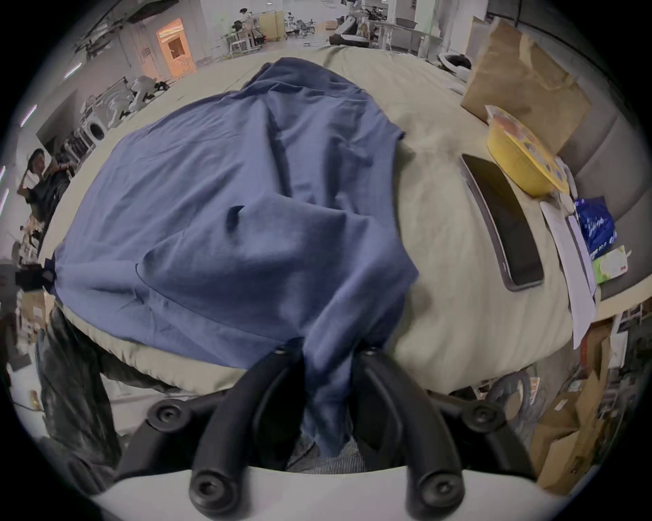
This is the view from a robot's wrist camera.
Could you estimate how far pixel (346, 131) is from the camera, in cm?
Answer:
17.5 cm.
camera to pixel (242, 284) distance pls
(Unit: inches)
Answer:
4.4 in.
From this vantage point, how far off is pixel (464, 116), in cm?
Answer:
That's 23.0 cm.
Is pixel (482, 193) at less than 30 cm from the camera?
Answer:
Yes
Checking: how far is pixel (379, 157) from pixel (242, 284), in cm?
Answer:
Best guess: 15.9 cm.
